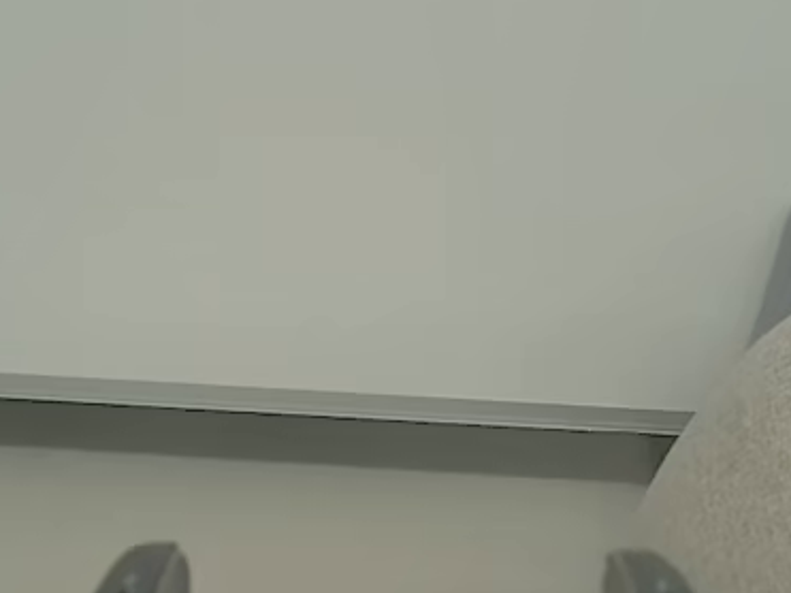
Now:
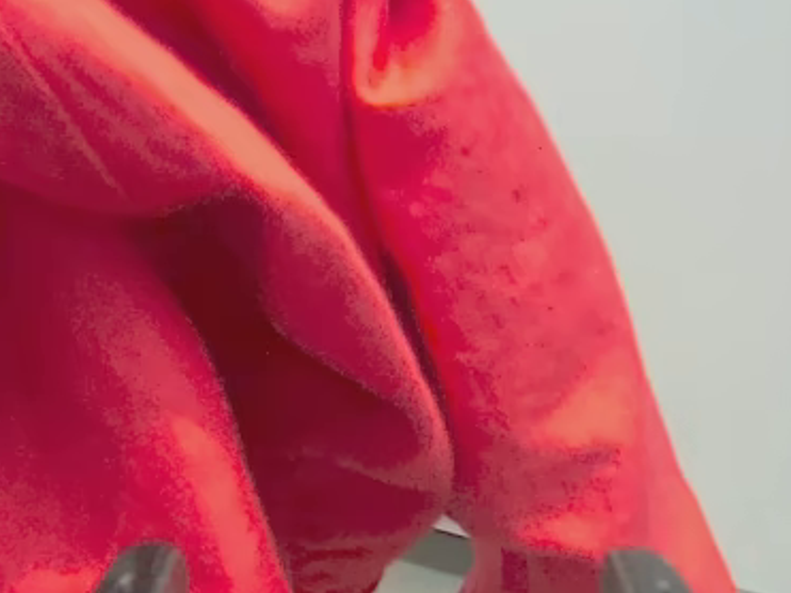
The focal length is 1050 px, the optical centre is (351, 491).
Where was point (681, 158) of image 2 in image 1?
out of view
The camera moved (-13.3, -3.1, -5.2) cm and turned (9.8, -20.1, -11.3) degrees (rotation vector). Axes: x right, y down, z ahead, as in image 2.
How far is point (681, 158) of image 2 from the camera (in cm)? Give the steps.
Match in image 1: out of view, so can't triangulate
Depth by eye ≈ 57.5 cm
